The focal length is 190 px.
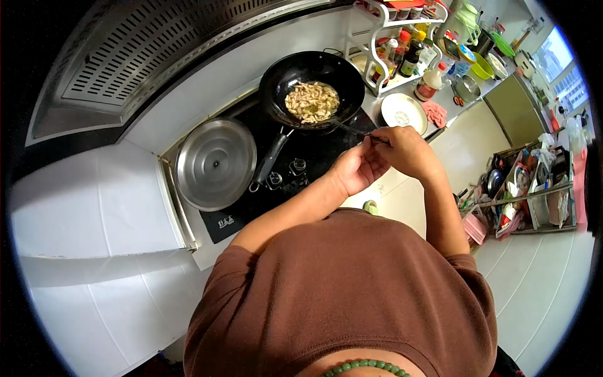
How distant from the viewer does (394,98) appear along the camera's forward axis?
659 mm

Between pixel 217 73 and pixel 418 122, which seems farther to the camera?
pixel 418 122

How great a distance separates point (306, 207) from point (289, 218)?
3.5 centimetres

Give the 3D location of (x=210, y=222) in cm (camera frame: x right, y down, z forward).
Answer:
(-35.6, 13.0, 64.7)

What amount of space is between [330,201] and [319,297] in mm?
174

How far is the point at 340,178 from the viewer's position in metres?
0.33

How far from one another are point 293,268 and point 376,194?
52.55 inches

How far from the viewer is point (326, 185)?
33.0 centimetres

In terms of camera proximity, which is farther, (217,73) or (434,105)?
(434,105)

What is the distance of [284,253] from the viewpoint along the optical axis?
0.25 meters

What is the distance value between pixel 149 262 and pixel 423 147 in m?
1.03

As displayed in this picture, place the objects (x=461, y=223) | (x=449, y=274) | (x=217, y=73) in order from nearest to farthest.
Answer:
(x=449, y=274)
(x=461, y=223)
(x=217, y=73)

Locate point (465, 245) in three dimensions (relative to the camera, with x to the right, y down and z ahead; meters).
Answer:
(0.293, 0.106, 0.255)

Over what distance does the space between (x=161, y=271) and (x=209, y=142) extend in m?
0.65

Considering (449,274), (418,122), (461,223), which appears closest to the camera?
(449,274)

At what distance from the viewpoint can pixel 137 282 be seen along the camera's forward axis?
1.648 feet

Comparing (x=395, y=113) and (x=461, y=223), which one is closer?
(x=461, y=223)

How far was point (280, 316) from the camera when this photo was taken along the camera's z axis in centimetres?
17.0

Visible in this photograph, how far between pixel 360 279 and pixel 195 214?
2.206ft

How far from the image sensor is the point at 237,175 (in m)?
0.59

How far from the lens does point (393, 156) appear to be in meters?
0.27

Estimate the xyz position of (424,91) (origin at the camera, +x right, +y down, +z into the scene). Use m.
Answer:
(0.488, -0.398, 0.616)

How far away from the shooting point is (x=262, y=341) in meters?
0.14
